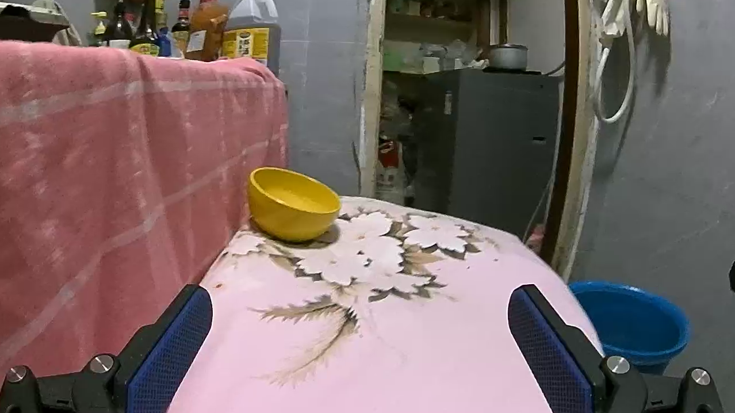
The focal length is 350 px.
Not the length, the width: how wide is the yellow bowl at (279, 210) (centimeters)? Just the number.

12.0

